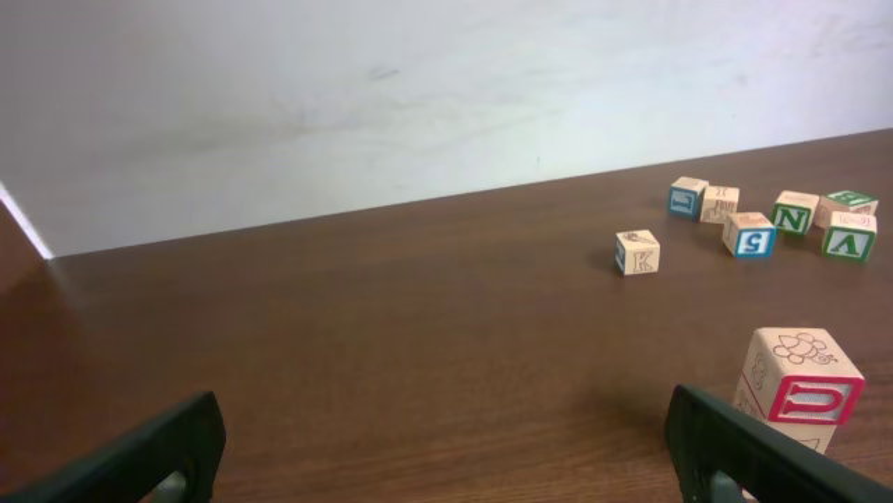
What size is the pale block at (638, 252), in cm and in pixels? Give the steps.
Actual span: about 3.6 cm
Opposite edges: (616, 252), (659, 252)
Span in pixels = 659 - 616 = 43 px
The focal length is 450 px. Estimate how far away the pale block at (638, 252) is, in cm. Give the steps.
Distance = focal length * actual span / span in pixels = 450 * 3.6 / 43 = 37.7 cm
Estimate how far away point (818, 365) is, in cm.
19.0
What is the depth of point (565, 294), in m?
0.405
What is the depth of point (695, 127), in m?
0.601
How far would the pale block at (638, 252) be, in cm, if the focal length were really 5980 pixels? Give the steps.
Distance = focal length * actual span / span in pixels = 5980 * 3.6 / 43 = 500.7 cm
